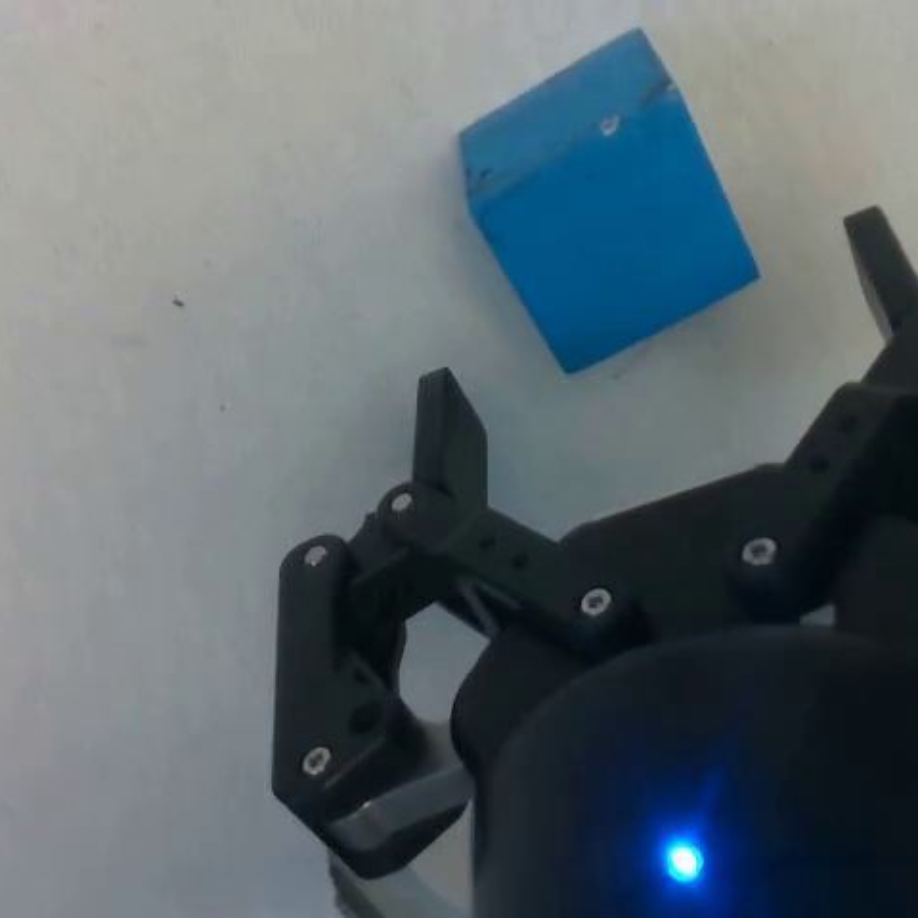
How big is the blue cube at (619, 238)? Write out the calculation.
Real size ≈ 6.6 cm
Opposite edges: (539, 85), (666, 327)
Size in pixels = √((666 − 539)² + (327 − 85)²) = 273 px
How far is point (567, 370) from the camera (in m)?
0.272
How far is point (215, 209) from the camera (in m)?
0.294
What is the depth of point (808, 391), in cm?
33.9
